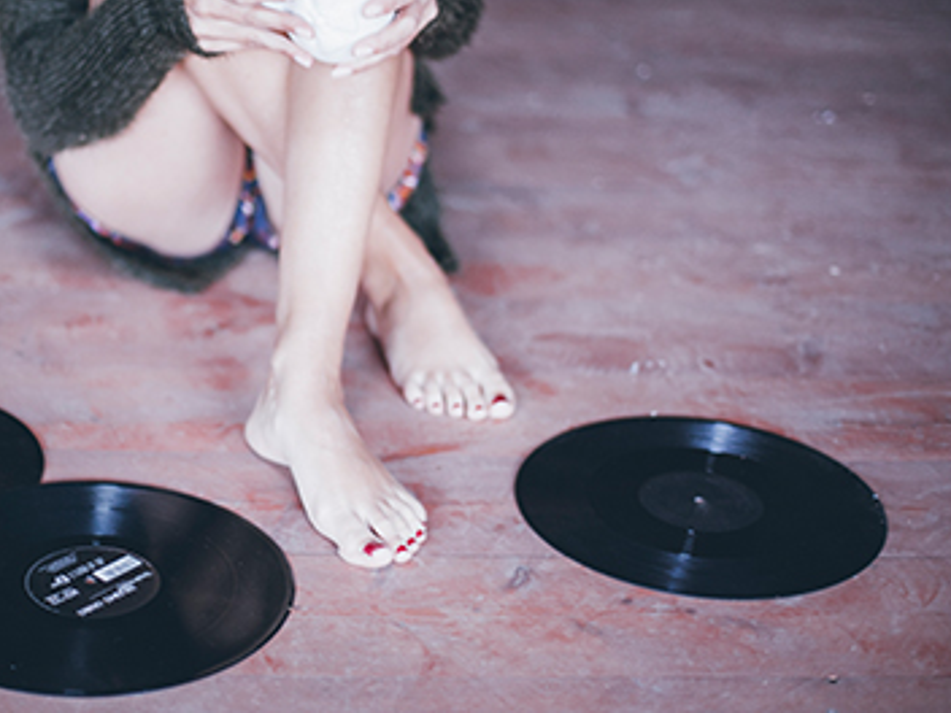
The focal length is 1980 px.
The actual length of the record label located at (93, 582) is close to 0.10 m.
Relative to the camera, the vinyl record located at (90, 587) sits at a depth of 1.46 m.
